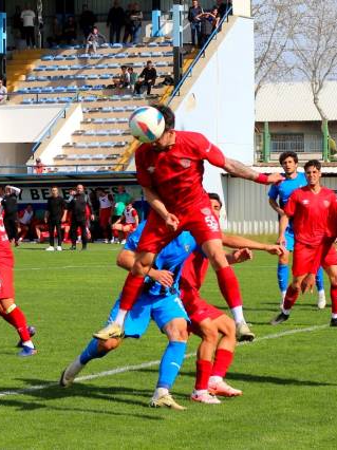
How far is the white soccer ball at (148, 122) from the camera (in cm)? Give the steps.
Edge pixels: (146, 106), (146, 143)
Physical size ≈ 28.7 cm
Size in pixels = 143 - 106 = 37 px
Focal length ≈ 1310 px
Depth = focal length × physical size / size in pixels = 1310 × 28.7 / 37 = 1016.1 cm
